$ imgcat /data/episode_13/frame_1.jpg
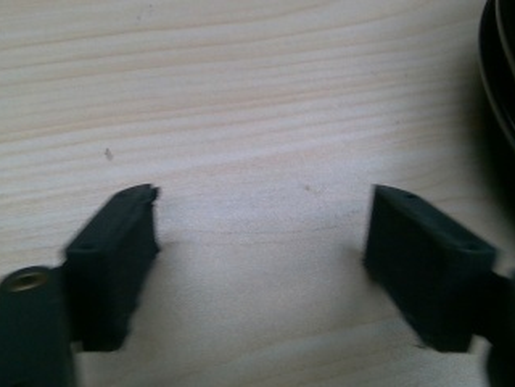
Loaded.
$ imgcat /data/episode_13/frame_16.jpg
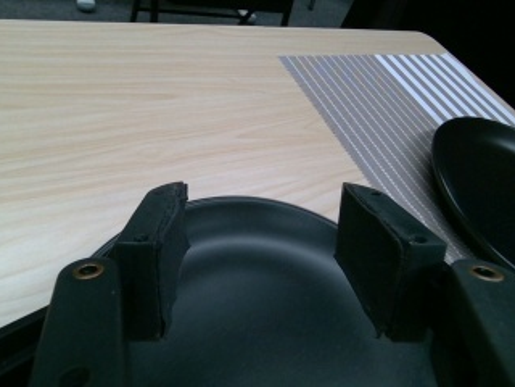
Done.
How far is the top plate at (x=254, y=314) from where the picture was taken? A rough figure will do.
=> about 20 cm
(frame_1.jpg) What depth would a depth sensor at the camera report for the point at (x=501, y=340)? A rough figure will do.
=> about 6 cm
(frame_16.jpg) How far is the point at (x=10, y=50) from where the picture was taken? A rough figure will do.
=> about 28 cm
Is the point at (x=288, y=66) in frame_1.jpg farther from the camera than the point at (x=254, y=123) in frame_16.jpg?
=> no
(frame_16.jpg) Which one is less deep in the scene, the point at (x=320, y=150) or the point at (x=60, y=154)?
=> the point at (x=60, y=154)
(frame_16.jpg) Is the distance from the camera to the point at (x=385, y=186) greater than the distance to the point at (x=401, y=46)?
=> no
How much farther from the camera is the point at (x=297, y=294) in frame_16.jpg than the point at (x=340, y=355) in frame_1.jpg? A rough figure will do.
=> 11 cm
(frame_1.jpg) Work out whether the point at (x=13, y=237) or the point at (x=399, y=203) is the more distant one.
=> the point at (x=13, y=237)
